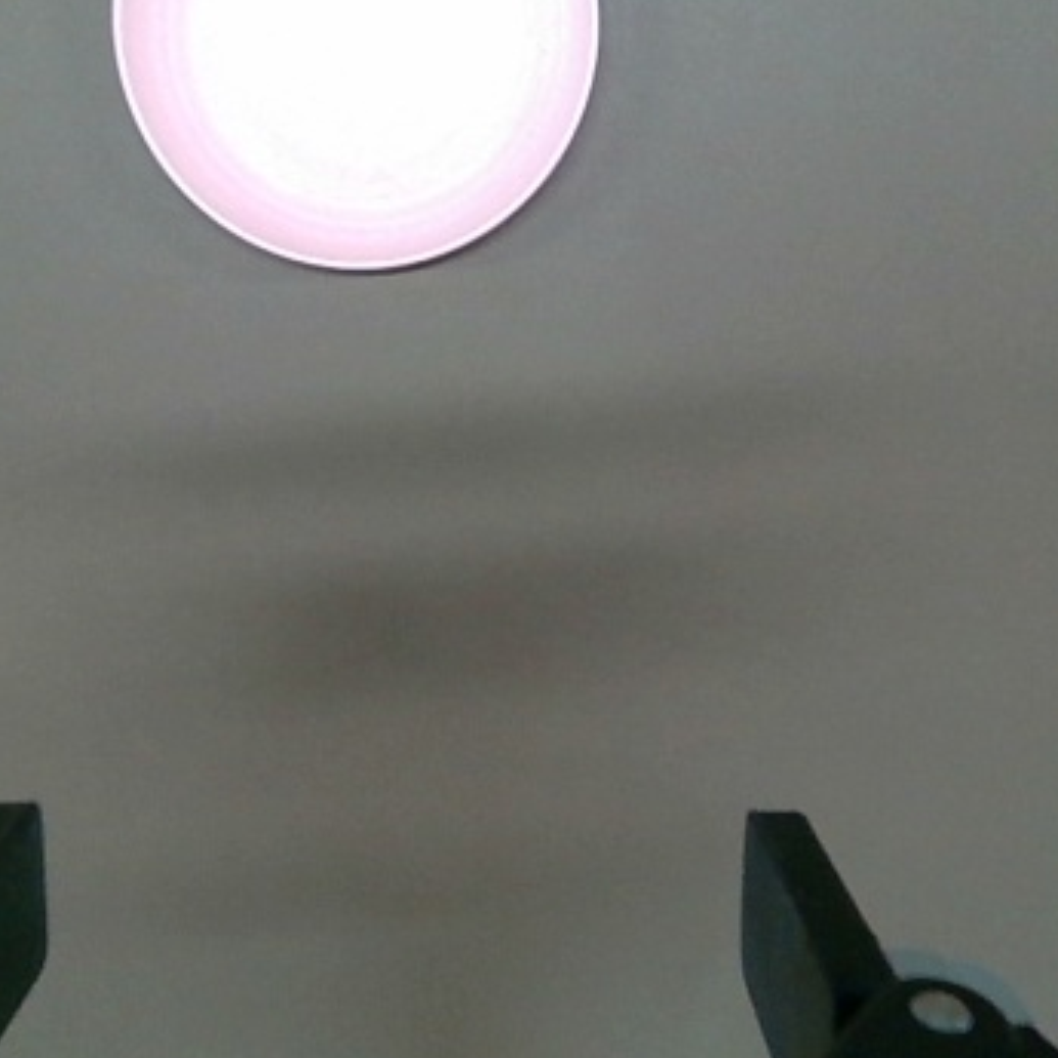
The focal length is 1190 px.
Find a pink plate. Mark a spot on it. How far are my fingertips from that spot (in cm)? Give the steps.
Where the fingertips would meet: at (398, 833), depth ≈ 16.4 cm
Pink plate: at (357, 1), depth ≈ 49.5 cm
Ahead = object depth − fingertip depth = 49.5 − 16.4 = 33.1 cm
Right of the fingertips ≈ -3.8 cm
Down from the fingertips ≈ -22.2 cm
Distance = √(ahead² + right² + down²) = √(33.1² + (-3.8)² + (-22.2)²) = 40.0 cm
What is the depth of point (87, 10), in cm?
50.3
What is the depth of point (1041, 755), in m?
0.559
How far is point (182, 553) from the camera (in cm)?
54.1
